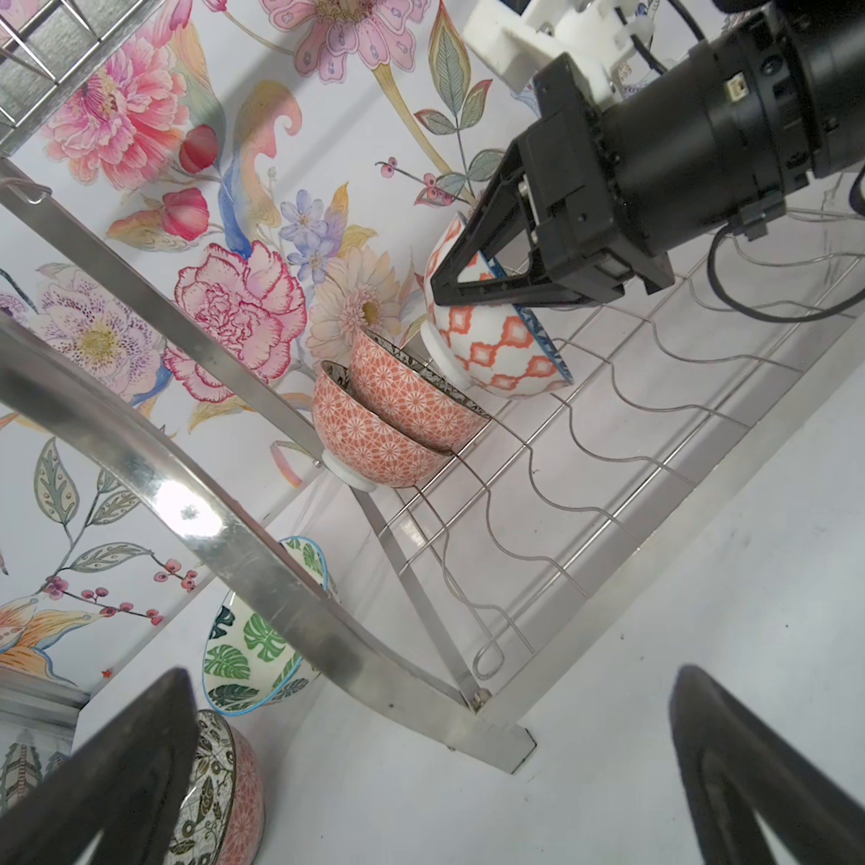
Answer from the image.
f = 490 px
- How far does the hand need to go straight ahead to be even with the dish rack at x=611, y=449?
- Something like 22.5 cm.
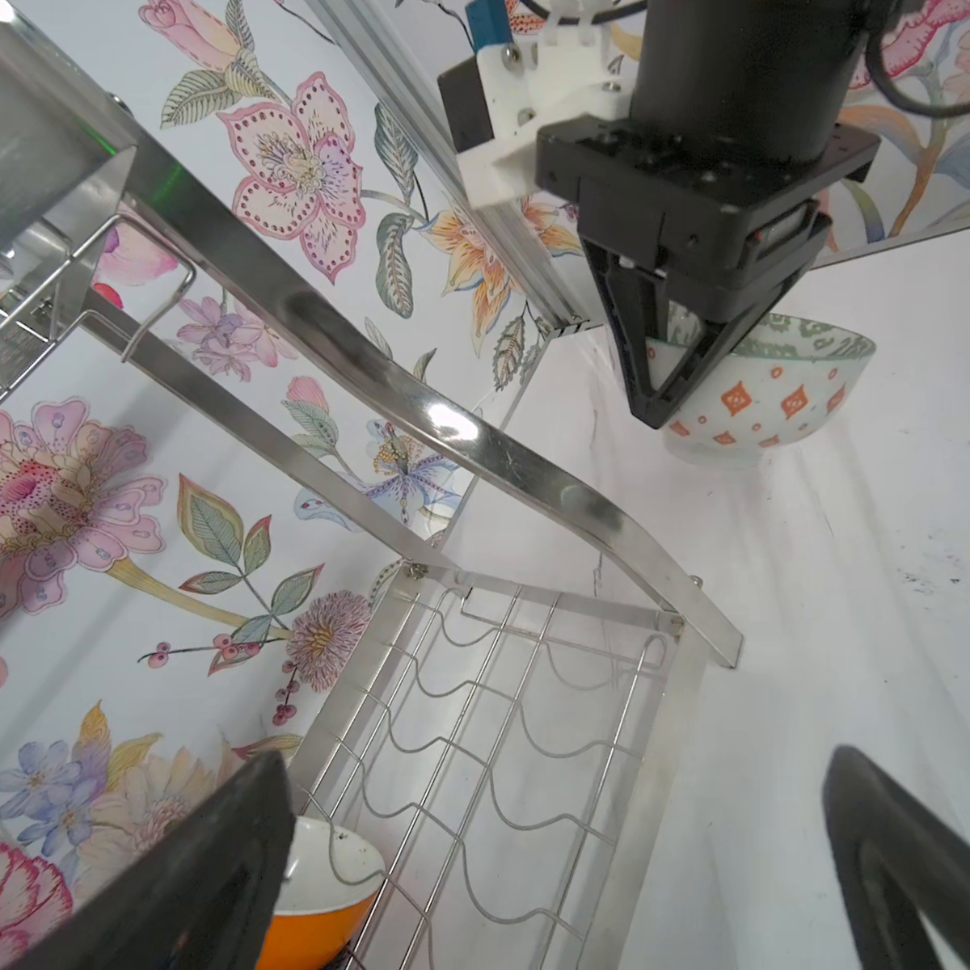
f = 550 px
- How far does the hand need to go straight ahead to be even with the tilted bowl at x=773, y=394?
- Something like 12.2 cm.
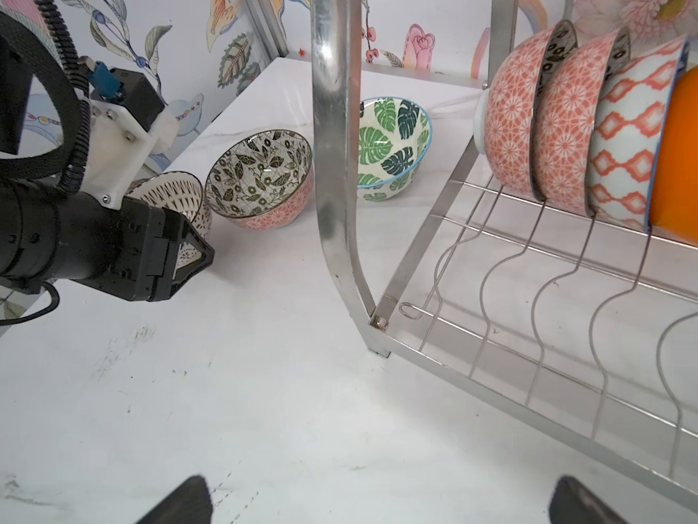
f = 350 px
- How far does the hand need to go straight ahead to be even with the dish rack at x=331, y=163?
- Something like 11.2 cm.
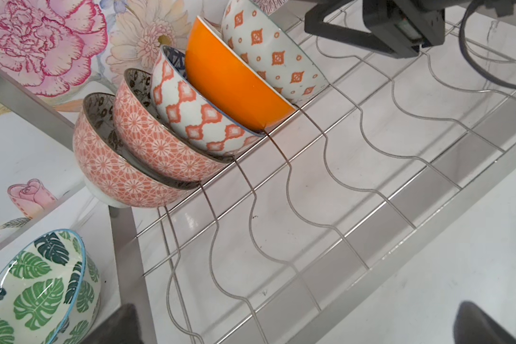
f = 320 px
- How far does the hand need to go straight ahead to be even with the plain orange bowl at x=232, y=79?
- Something like 17.2 cm.
